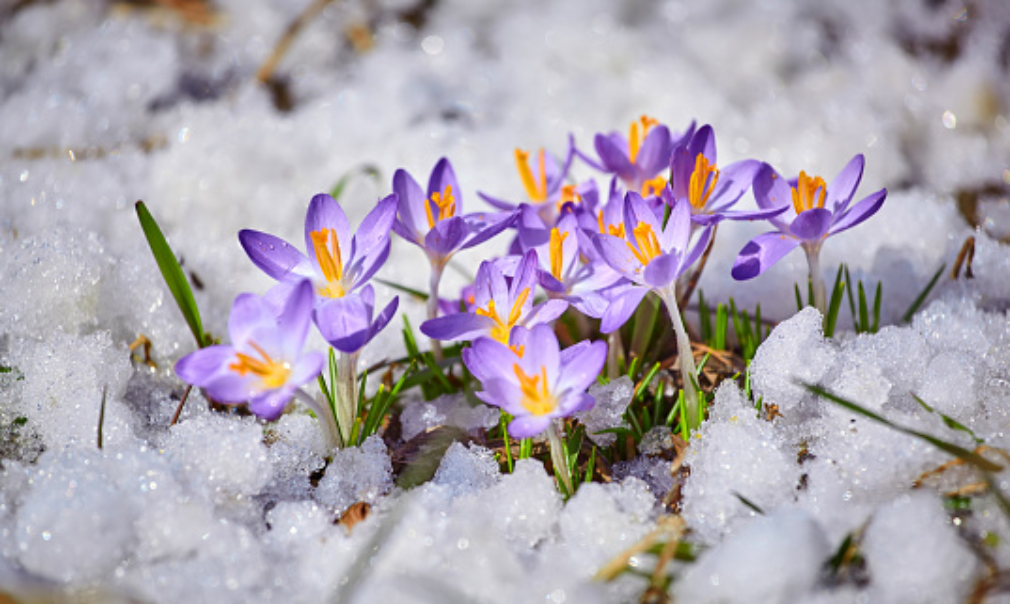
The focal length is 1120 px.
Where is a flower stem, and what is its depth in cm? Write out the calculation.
Location: (683, 356)
Edges: (670, 285), (696, 426)
Span in pixels = √((696 − 670)² + (426 − 285)²) = 143 px
Physical span ≈ 4.6 cm
Distance from the camera = focal length × physical span ÷ span in pixels = 1120 × 4.6 ÷ 143 = 36.0 cm
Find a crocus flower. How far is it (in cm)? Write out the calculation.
Location: (655, 273)
Edges: (634, 192), (689, 426)
Span in pixels = √((689 − 634)² + (426 − 192)²) = 240 px
Physical span ≈ 7.6 cm
Distance from the camera = focal length × physical span ÷ span in pixels = 1120 × 7.6 ÷ 240 = 35.5 cm
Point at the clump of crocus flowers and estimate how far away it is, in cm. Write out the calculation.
Location: (527, 281)
Edges: (177, 365), (883, 190)
Span in pixels = √((883 − 177)² + (365 − 190)²) = 727 px
Physical span ≈ 23.2 cm
Distance from the camera = focal length × physical span ÷ span in pixels = 1120 × 23.2 ÷ 727 = 35.7 cm
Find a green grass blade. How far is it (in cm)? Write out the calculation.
Location: (909, 431)
Edges: (802, 384), (1001, 469)
Span in pixels = √((1001 − 802)² + (469 − 384)²) = 216 px
Physical span ≈ 6.2 cm
Distance from the camera = focal length × physical span ÷ span in pixels = 1120 × 6.2 ÷ 216 = 32.1 cm
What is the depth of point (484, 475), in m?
0.363
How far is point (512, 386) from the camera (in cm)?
33.3
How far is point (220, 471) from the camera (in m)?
0.349
